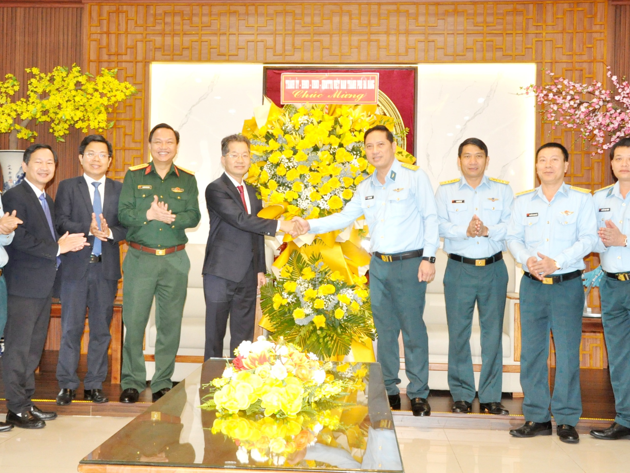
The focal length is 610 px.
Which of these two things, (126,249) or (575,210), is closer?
(575,210)

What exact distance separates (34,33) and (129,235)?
3.34m

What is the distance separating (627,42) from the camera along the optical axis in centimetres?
593

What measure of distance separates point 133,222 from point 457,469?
237 centimetres

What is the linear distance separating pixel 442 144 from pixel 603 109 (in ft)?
4.97

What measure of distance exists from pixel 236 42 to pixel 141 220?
2.76m

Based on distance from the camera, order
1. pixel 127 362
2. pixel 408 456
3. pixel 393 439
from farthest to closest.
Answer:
pixel 127 362
pixel 408 456
pixel 393 439

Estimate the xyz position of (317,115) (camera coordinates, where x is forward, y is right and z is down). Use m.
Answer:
(3.50, 0.01, -0.69)

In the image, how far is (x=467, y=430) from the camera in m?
3.74

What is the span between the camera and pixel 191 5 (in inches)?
232

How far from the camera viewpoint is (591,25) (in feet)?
19.1

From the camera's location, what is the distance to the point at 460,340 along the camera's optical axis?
12.6ft

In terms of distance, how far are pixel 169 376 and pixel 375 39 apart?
146 inches

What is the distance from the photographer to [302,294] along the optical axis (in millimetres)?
3592

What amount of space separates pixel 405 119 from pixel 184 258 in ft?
9.56

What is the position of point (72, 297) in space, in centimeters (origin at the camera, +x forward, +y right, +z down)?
(387, -156, 39)

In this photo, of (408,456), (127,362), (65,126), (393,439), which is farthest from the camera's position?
(65,126)

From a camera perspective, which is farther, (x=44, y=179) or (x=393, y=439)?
(x=44, y=179)

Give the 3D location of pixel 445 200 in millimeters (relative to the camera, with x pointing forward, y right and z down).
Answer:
(4013, 843, -232)

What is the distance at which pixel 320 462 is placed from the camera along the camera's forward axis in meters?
1.73

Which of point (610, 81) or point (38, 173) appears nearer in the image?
point (38, 173)

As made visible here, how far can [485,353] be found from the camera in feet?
12.5

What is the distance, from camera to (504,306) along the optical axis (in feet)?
12.7
